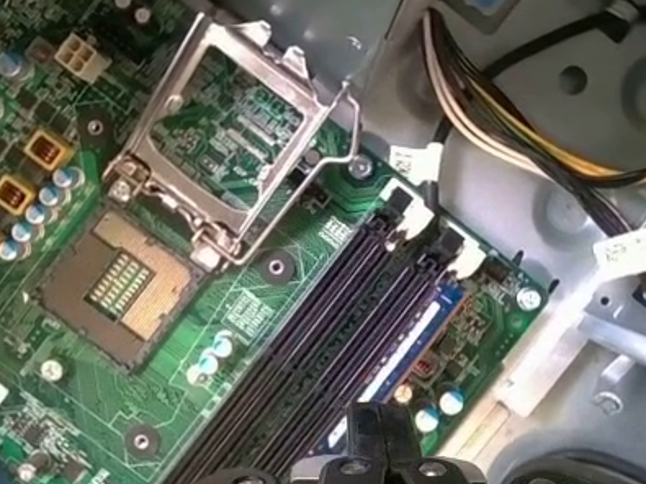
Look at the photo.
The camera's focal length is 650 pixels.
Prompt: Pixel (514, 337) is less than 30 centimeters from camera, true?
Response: Yes.

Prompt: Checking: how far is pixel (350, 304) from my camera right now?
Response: ~21.1 centimeters.

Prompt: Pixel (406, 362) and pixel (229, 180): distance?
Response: ~8.2 centimeters.

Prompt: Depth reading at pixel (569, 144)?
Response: ~22.4 centimeters.

